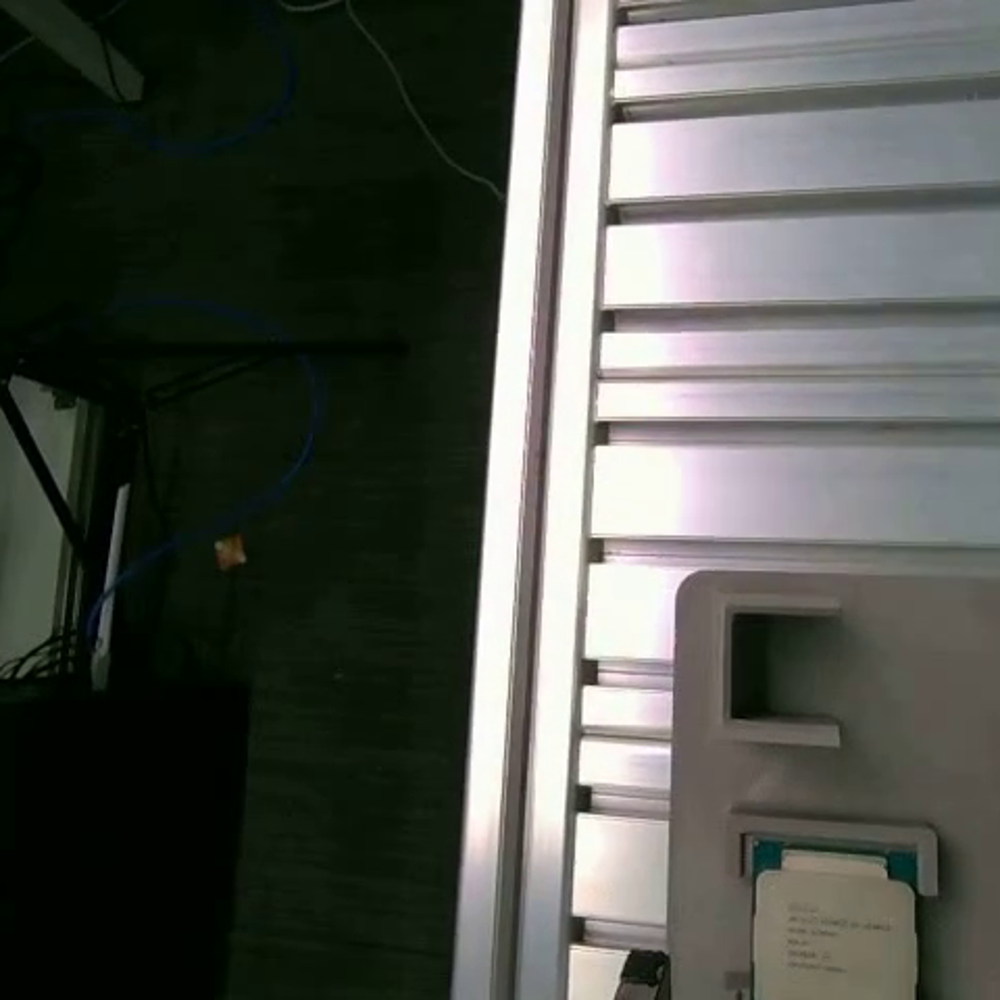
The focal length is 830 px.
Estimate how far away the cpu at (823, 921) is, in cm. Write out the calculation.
Real size: about 4.7 cm
Edge pixels: (753, 921), (915, 921)
Size in the image = 915 - 753 = 162 px
Depth = focal length * real size / size in the image = 830 * 4.7 / 162 = 24.1 cm
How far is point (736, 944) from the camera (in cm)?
24.3
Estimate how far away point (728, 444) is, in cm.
26.3
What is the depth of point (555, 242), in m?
0.275
